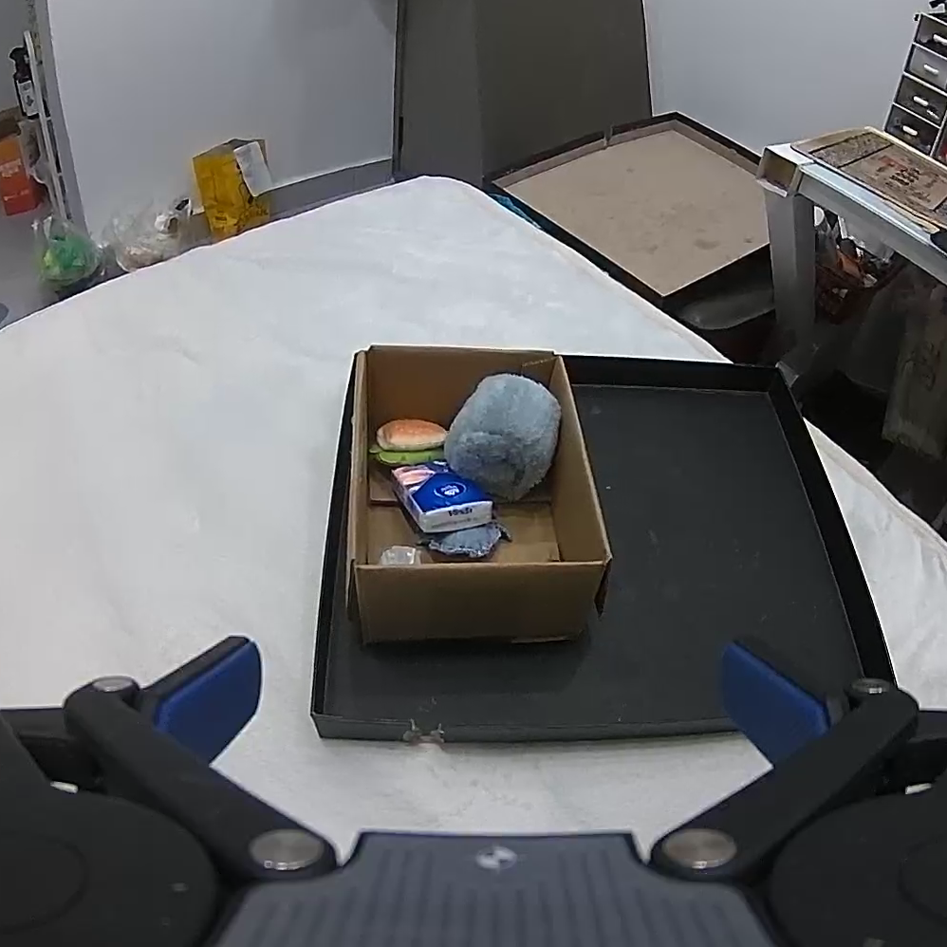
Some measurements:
Horizontally in the image, is the fluffy blue-grey plush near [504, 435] on the left or the right of the black tray near [689, 435]?
A) left
B) right

A

To end up at the black tray near [689, 435], does the cardboard box near [541, 584] have to move farther from the camera or closer to it?
A) closer
B) farther

B

If the gripper fingers can only open to 3 cm, is the blue tissue pack too wide to fit between them?
A) Yes
B) No

A

Which horizontal direction in the frame leads the blue tissue pack to the black tray near [689, 435]?
A) left
B) right

B

With respect to the fluffy blue-grey plush near [504, 435], what is the relative position of the cardboard box near [541, 584] along the camera's left/right, up/down and forward/back axes?
A) right: 2 cm; up: 9 cm; back: 7 cm
B) right: 2 cm; down: 9 cm; back: 7 cm
C) left: 2 cm; down: 9 cm; back: 7 cm
D) left: 2 cm; up: 9 cm; back: 7 cm

B

Does the fluffy blue-grey plush measure narrower than 4.6 cm?
A) Yes
B) No

B

What vertical direction in the picture is the cardboard box near [541, 584] from the black tray near [689, 435], up or down?
A) down
B) up

A

